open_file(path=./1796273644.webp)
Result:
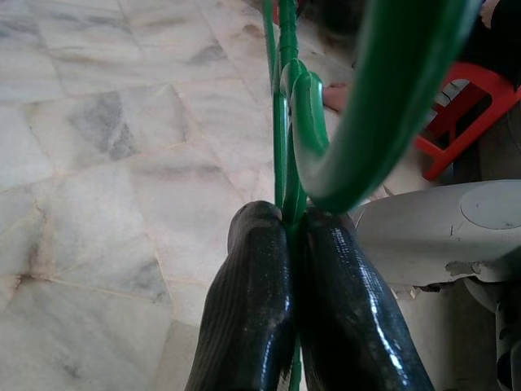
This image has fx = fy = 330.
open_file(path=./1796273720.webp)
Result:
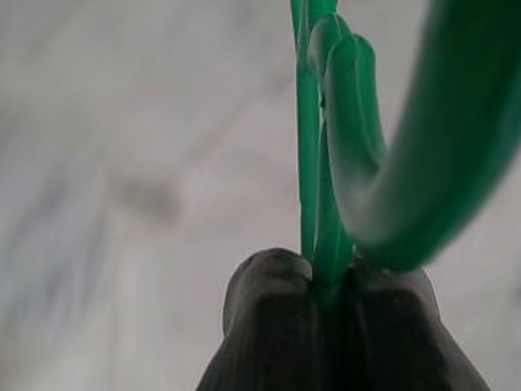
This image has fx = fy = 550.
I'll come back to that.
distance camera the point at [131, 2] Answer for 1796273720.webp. 89cm.
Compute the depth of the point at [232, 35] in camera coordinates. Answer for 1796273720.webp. 85cm.
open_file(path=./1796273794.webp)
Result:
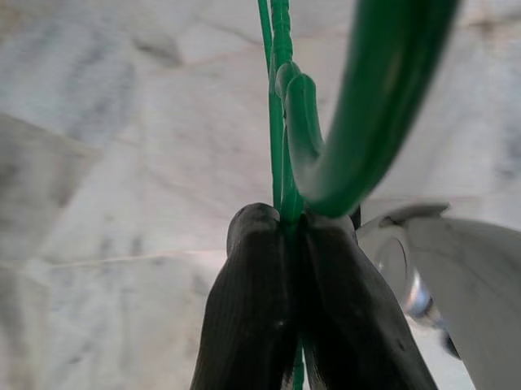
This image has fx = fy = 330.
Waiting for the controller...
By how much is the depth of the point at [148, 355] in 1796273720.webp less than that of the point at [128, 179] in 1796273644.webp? 16cm.
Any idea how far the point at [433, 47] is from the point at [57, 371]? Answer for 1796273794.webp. 100cm.
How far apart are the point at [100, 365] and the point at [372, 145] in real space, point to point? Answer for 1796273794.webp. 91cm.
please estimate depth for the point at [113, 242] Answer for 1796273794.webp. 74cm.
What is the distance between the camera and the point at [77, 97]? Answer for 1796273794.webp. 77cm.
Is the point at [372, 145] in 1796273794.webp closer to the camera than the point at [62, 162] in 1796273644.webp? Yep.
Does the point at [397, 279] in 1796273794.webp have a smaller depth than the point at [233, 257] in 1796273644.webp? Nope.
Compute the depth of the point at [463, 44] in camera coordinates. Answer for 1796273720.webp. 8cm.
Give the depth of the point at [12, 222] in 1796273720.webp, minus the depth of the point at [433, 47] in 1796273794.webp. 76cm.
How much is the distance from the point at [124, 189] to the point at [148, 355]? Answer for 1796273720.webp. 24cm.
